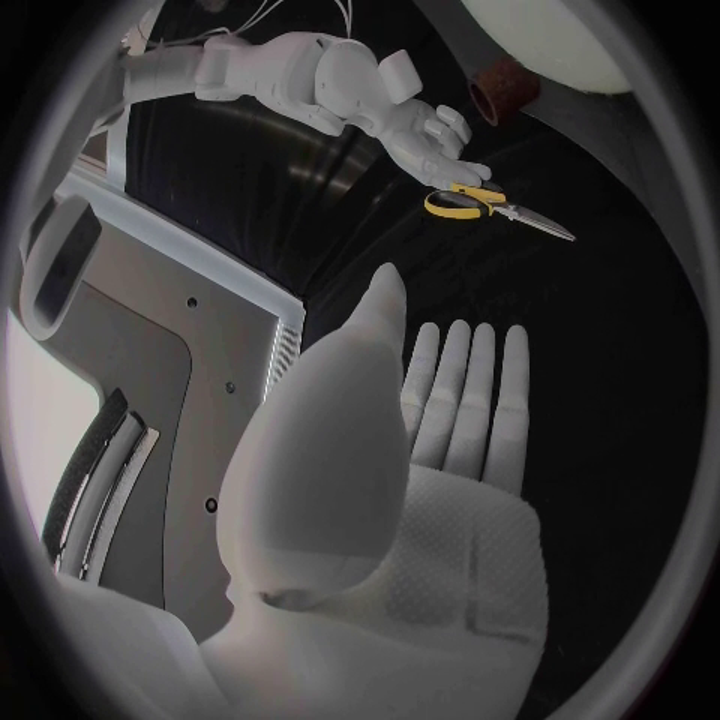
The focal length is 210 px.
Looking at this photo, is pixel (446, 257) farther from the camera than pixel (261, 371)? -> no
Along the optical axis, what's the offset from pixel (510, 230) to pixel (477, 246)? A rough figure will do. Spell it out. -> nine centimetres
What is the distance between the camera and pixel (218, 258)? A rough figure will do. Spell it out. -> one hundred twenty centimetres
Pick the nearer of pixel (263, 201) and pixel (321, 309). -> pixel (263, 201)
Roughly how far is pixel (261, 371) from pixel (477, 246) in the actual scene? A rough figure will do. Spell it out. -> one hundred thirty-nine centimetres
